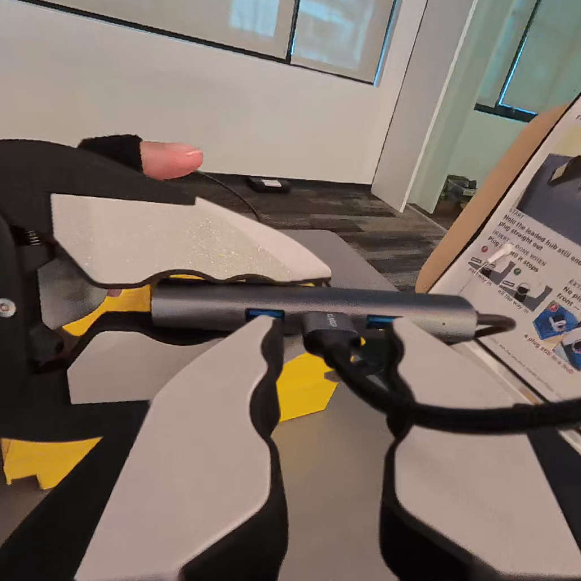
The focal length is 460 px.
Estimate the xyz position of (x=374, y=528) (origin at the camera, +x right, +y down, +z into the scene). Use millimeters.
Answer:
(75, 211, 369)

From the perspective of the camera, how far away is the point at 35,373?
156mm

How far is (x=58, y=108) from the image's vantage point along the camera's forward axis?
2.633 m

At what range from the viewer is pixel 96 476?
7.8cm

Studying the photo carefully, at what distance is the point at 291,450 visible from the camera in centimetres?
42.9

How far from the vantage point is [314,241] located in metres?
0.861

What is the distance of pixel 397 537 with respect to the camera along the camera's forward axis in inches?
2.61

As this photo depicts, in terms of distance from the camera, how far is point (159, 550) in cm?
6.4

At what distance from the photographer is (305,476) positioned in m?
0.405

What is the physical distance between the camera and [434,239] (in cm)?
323.5
